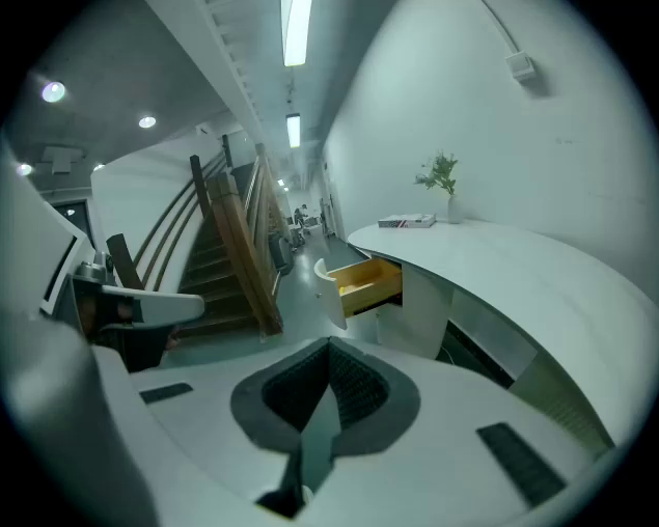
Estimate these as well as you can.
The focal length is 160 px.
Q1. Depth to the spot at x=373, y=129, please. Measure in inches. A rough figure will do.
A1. It's 43in away.

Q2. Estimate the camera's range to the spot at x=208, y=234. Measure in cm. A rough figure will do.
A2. That's 234cm.

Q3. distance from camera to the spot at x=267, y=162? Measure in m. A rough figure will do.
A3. 2.44m, roughly.

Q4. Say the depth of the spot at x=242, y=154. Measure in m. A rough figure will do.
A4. The spot at x=242, y=154 sits about 3.56m away.

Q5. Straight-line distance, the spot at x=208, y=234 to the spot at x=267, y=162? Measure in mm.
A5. 1671mm

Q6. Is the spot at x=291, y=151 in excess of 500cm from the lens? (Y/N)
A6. N

